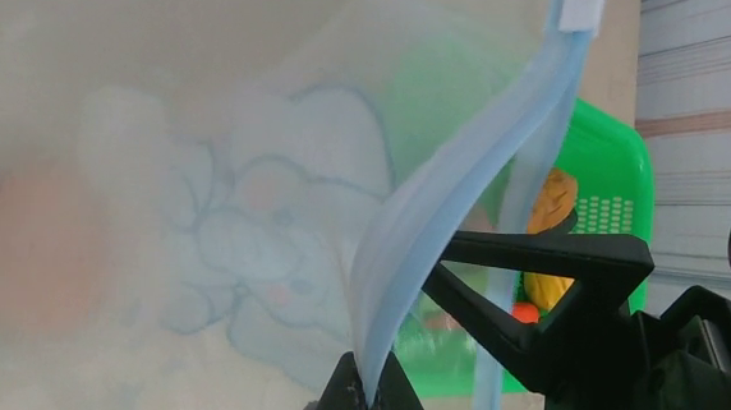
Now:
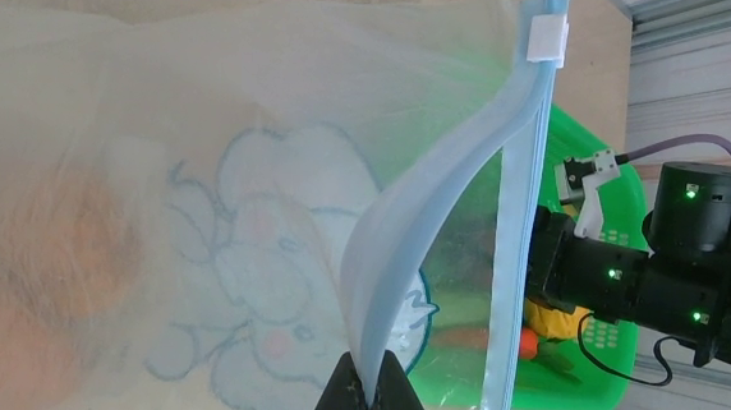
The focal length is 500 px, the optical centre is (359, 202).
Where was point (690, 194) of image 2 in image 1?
moved
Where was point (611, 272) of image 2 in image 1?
moved
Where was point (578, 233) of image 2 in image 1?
moved
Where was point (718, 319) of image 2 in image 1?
moved
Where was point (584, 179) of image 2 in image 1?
moved
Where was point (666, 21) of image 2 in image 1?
out of view
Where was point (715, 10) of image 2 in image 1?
out of view
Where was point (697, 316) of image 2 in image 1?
moved
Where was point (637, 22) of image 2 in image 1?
out of view
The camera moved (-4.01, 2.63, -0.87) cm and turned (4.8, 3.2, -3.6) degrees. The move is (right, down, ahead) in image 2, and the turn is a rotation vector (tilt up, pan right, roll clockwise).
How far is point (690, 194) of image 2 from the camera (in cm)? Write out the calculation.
In image 1: it moved, so can't triangulate
Estimated depth: about 33.0 cm
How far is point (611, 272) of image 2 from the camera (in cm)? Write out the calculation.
In image 1: it moved, so can't triangulate
Estimated depth: about 37.4 cm
